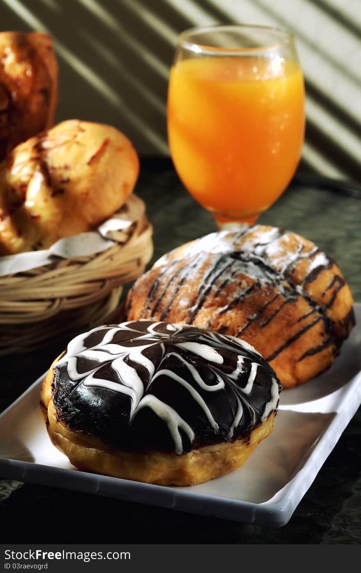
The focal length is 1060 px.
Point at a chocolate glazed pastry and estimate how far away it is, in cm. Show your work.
Location: (159, 401)
Opposite edges: (41, 400), (277, 403)
Span in the image = √((277 − 41)² + (403 − 400)²) = 236 px
True span ≈ 9.3 cm
Distance from the camera = focal length × true span / span in the image = 1060 × 9.3 / 236 = 41.8 cm
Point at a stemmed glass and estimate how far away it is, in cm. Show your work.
Location: (236, 118)
Opposite edges: (234, 223), (236, 25)
Span in the image = √((236 − 234)² + (223 − 25)²) = 198 px
True span ≈ 11.4 cm
Distance from the camera = focal length × true span / span in the image = 1060 × 11.4 / 198 = 61.0 cm
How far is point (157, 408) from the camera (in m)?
0.407
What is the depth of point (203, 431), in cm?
40.7
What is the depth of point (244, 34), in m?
0.624
